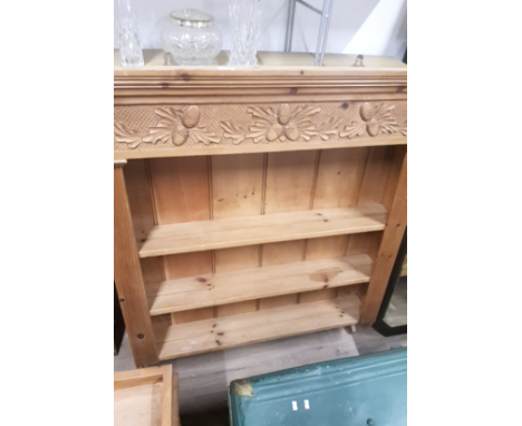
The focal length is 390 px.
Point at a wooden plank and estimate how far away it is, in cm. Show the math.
Location: (262, 229)
Edge pixels: (144, 242), (385, 215)
Apparent size = √((385 - 144)² + (242 - 215)²) = 243 px
Actual size ≈ 97.0 cm
Distance from the camera = focal length · actual size / apparent size = 390 · 97.0 / 243 = 155.7 cm
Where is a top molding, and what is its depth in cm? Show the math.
Location: (259, 77)
Edge pixels: (114, 79), (406, 73)
Apparent size = √((406 - 114)² + (79 - 73)²) = 292 px
Actual size ≈ 86.0 cm
Distance from the camera = focal length · actual size / apparent size = 390 · 86.0 / 292 = 114.9 cm
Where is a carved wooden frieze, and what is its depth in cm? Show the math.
Location: (254, 123)
Edge pixels: (114, 127), (406, 118)
Apparent size = √((406 - 114)² + (127 - 118)²) = 292 px
Actual size ≈ 91.9 cm
Distance from the camera = focal length · actual size / apparent size = 390 · 91.9 / 292 = 122.7 cm
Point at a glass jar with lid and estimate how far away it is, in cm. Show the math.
Location: (191, 37)
Edge pixels: (167, 23), (218, 52)
Apparent size = √((218 - 167)² + (52 - 23)²) = 59 px
Actual size ≈ 16.5 cm
Distance from the camera = focal length · actual size / apparent size = 390 · 16.5 / 59 = 109.1 cm
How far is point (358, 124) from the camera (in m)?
1.339
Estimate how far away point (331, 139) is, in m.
1.341
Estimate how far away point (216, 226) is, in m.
1.558
